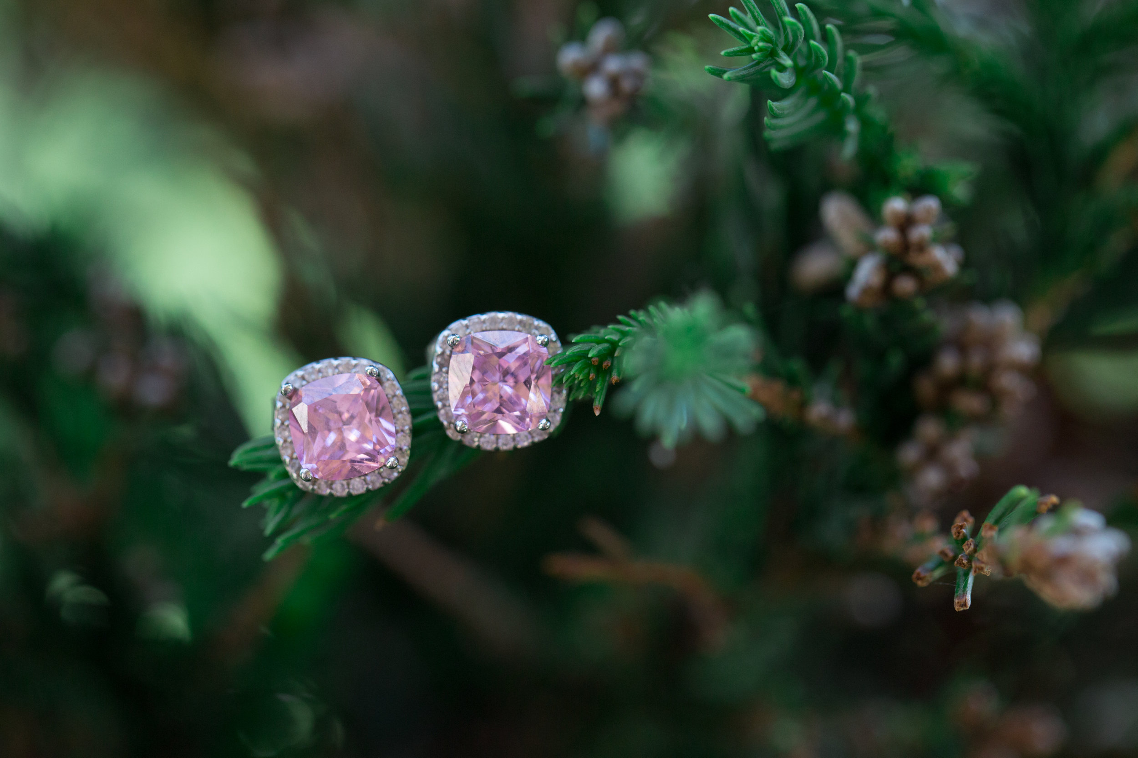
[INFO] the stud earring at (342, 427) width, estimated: 10 mm
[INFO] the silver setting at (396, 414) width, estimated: 10 mm
